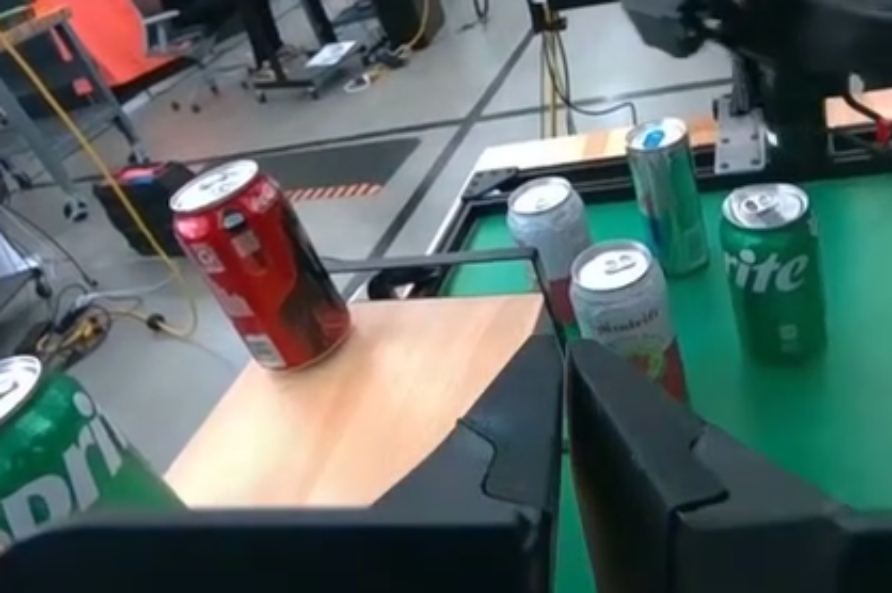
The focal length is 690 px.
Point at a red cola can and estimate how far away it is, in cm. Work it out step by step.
Pixel: (240, 229)
Edge pixels: (201, 173), (322, 357)
Size in pixels = √((322 − 201)² + (357 − 173)²) = 220 px
Real size ≈ 12.8 cm
Depth = focal length × real size ÷ size in pixels = 690 × 12.8 ÷ 220 = 40.1 cm
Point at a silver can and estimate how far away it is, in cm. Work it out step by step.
Pixel: (656, 139)
Edge pixels: (653, 123), (683, 273)
Size in pixels = √((683 − 653)² + (273 − 123)²) = 153 px
Real size ≈ 13.9 cm
Depth = focal length × real size ÷ size in pixels = 690 × 13.9 ÷ 153 = 62.7 cm
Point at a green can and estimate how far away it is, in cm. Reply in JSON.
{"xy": [771, 242], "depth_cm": 45.1}
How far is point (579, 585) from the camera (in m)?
0.421
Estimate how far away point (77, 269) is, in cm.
316.1
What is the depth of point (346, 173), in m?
3.135
